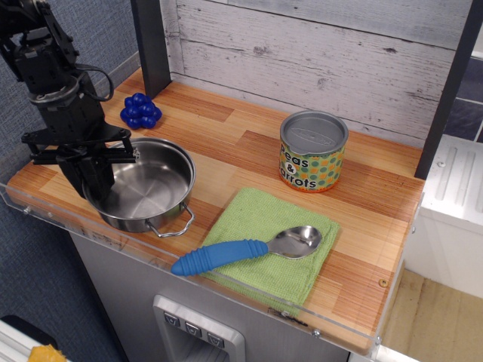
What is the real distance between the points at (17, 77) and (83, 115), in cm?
5.6
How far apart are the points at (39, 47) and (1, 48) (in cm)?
2.6
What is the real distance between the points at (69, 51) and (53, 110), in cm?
4.9
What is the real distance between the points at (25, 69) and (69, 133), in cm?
6.1
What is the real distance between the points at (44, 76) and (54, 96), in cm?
1.6
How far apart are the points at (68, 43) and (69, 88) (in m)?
0.037
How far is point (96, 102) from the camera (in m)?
0.404
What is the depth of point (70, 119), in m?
0.371
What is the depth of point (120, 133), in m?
0.384
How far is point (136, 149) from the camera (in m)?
0.397
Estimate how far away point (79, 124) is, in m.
0.378
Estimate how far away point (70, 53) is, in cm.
36.4
